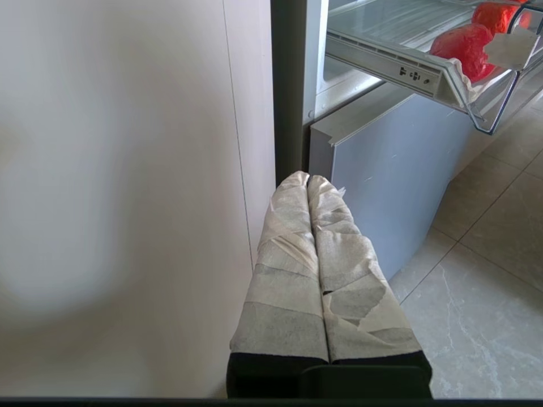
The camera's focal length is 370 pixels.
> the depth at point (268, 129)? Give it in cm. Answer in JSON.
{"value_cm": 53.4}
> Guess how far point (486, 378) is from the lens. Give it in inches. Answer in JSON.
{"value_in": 41.5}
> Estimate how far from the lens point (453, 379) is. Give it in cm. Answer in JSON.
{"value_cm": 105.6}
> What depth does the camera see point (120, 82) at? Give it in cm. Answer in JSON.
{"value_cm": 34.2}
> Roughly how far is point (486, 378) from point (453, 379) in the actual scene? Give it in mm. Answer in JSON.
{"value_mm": 96}
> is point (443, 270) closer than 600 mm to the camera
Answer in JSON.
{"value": false}
